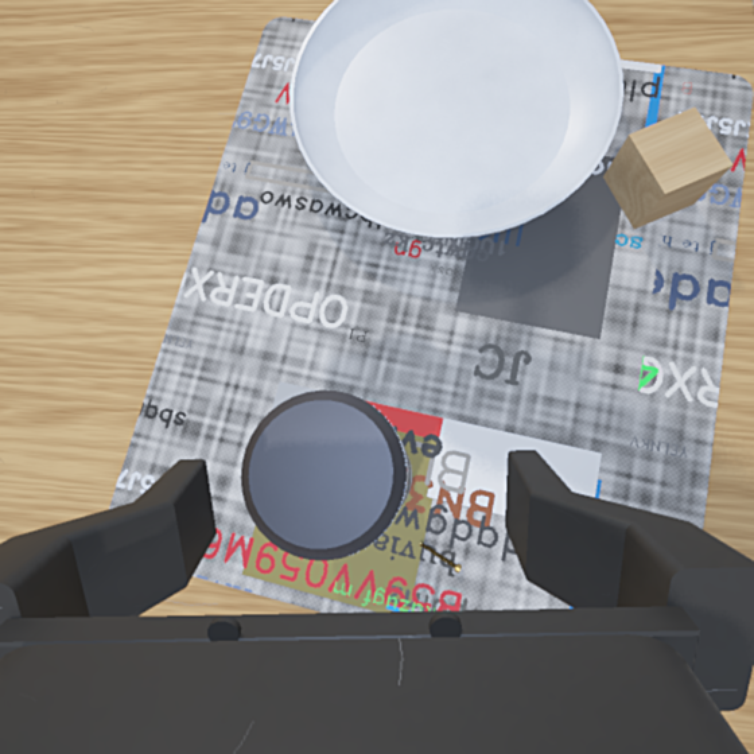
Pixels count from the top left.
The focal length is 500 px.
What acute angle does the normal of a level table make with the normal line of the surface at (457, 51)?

0°.

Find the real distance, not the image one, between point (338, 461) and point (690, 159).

25 cm.

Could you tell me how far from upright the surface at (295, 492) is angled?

90°.

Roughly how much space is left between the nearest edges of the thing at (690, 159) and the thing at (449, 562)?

22 cm.

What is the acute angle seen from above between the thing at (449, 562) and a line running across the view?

32°.

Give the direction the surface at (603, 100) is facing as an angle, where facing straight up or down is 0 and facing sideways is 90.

40°.

